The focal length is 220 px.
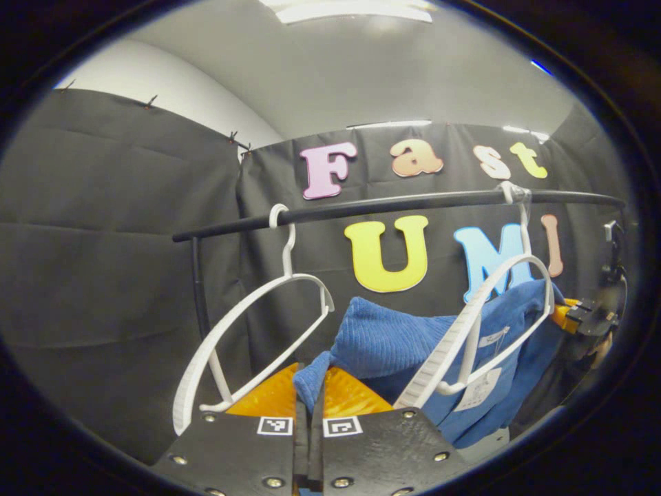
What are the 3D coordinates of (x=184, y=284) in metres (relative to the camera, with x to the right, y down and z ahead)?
(-0.542, 0.158, 0.684)

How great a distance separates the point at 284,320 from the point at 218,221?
580mm

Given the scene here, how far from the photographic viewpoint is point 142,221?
55.5 cm

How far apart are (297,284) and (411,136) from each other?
0.963 meters

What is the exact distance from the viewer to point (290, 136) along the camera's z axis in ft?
8.006

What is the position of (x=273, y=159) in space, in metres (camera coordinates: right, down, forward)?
(-0.290, -0.539, 1.059)

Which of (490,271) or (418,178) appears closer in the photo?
(490,271)

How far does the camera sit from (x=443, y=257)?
0.757 m

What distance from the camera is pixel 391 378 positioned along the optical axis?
141 mm

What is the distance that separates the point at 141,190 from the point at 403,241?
1.025 meters

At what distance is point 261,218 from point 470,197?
25.1 centimetres

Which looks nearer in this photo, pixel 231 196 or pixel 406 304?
pixel 406 304

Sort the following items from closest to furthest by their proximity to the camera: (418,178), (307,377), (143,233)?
(307,377), (143,233), (418,178)

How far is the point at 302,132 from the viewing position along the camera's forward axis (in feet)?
7.839

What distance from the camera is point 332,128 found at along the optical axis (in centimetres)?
232.7

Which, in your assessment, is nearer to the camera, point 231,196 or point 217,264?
point 217,264

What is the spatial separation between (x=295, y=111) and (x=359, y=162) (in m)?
1.716

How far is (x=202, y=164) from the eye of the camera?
857 millimetres

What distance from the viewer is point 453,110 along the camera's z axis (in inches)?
66.89

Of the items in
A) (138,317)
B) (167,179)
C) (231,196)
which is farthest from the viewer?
(231,196)

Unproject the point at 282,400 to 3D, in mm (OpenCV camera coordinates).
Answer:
(-21, 88, 85)

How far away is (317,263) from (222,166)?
75.9cm

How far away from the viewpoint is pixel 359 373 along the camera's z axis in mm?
139
